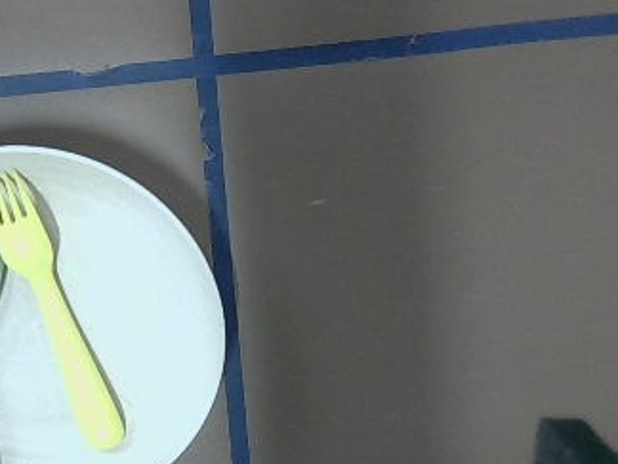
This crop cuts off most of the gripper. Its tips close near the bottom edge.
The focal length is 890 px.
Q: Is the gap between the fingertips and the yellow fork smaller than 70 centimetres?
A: yes
